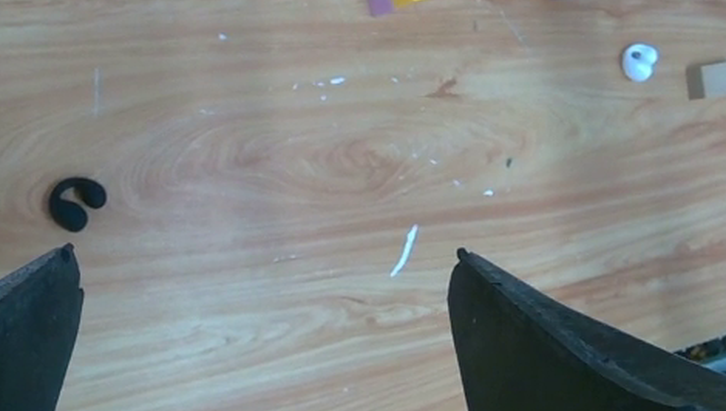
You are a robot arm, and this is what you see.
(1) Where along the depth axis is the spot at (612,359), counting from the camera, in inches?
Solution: 3.8 inches.
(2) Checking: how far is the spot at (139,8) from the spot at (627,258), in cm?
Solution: 37.3 centimeters.
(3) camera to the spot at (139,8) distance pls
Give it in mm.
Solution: 311 millimeters.
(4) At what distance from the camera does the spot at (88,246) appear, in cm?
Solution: 30.2 centimeters.
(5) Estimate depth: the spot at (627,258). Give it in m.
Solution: 0.501 meters.
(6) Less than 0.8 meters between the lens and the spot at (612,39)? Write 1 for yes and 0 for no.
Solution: 1
